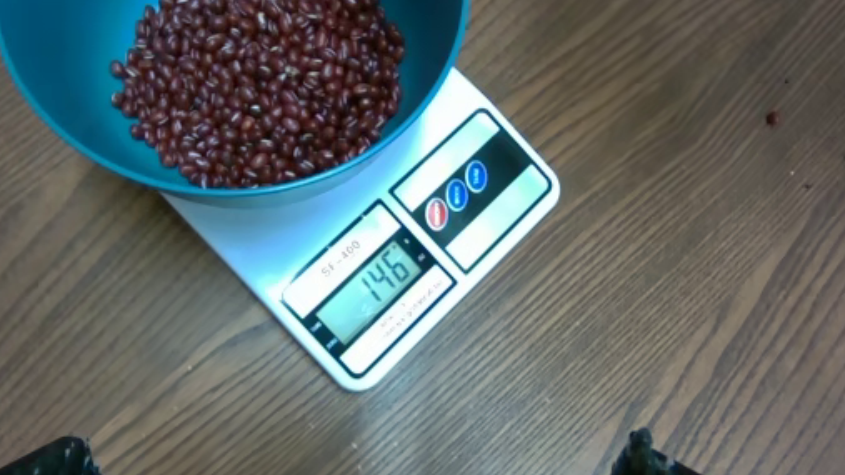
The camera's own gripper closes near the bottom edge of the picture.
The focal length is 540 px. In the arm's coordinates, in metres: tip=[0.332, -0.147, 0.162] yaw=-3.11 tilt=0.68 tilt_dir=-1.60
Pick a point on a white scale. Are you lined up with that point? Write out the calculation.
White scale: at (360, 260)
Spot straight below the gripper: (339, 426)
Error right in the picture ≈ 0.008 m
Error up in the picture ≈ 0.078 m
Picture right, in the arm's axes = (cos(yaw), sin(yaw)) = (cos(-3.11), sin(-3.11)) = (-1.000, -0.032)
Picture up, in the arm's axes = (-sin(yaw), cos(yaw)) = (0.032, -1.000)
Move = error right × picture right + error up × picture up = 0.008 × (-1.000, -0.032) + 0.078 × (0.032, -1.000) = (-0.006, -0.078) m
Goal = tip + move = (0.332, -0.147) + (-0.006, -0.078) = (0.326, -0.225) m
Length of the move = √((-0.006)² + (-0.078)²) = 0.078 m
Lined up (within 0.02 m)? 0.078 ≥ 0.02, so no
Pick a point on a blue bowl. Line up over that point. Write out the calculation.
Blue bowl: at (64, 17)
Spot straight below the gripper: (339, 426)
Error right in the picture ≈ -0.115 m
Error up in the picture ≈ 0.160 m
Picture right, in the arm's axes = (cos(yaw), sin(yaw)) = (cos(-3.11), sin(-3.11)) = (-1.000, -0.032)
Picture up, in the arm's axes = (-sin(yaw), cos(yaw)) = (0.032, -1.000)
Move = error right × picture right + error up × picture up = -0.115 × (-1.000, -0.032) + 0.160 × (0.032, -1.000) = (0.120, -0.156) m
Goal = tip + move = (0.332, -0.147) + (0.120, -0.156) = (0.452, -0.303) m
Length of the move = √(0.120² + (-0.156)²) = 0.197 m
Lined up before moving (within 0.02 m)? 0.197 ≥ 0.02, so no
